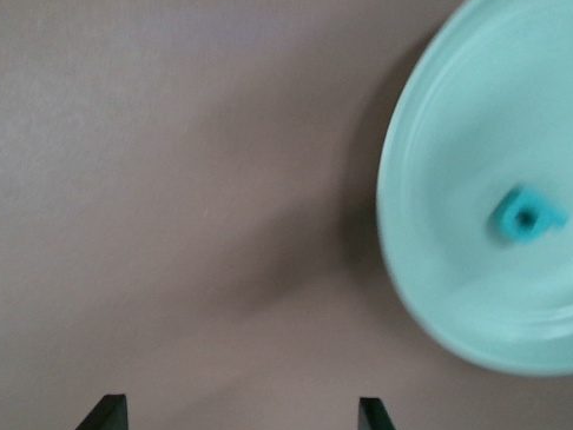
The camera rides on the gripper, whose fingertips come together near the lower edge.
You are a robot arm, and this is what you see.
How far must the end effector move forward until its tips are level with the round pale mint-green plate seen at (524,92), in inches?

2.3

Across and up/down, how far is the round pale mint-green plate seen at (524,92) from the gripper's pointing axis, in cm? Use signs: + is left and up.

[-12.6, 12.5]

